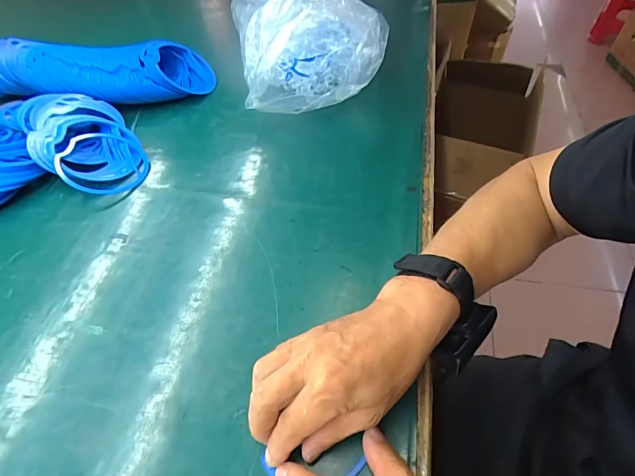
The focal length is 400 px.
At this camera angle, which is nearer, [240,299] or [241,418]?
[241,418]

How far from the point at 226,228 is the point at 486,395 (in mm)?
398

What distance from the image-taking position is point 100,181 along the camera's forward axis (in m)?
0.51

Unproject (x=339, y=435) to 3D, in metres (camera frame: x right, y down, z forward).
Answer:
(0.018, 0.141, 0.286)

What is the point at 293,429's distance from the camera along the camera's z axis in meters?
0.27

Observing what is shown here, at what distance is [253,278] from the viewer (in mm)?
409

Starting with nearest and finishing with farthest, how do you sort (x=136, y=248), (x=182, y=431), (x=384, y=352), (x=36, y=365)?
(x=384, y=352)
(x=182, y=431)
(x=36, y=365)
(x=136, y=248)

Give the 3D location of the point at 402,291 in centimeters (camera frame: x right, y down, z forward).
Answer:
(6.9, 4.2, 30.9)

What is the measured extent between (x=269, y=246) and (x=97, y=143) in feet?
0.94

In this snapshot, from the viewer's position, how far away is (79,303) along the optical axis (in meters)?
0.41

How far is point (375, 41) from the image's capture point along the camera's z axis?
567 mm

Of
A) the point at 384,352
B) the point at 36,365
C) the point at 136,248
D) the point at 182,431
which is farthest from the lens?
the point at 136,248

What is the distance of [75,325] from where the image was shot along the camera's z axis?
1.298ft

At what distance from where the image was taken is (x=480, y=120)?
1.39m

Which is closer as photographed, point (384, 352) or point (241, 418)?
point (384, 352)

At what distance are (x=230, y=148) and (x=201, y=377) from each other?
302 mm

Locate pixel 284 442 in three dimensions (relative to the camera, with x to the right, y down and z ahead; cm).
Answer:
(-2.0, 13.9, 27.7)

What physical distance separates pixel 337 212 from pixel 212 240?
137 millimetres

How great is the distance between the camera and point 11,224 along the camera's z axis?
0.49 metres

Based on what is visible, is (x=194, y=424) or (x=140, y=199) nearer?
(x=194, y=424)

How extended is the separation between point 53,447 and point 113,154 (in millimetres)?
342

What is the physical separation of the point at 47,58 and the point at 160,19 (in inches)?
23.55

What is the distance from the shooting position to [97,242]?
45.8 centimetres
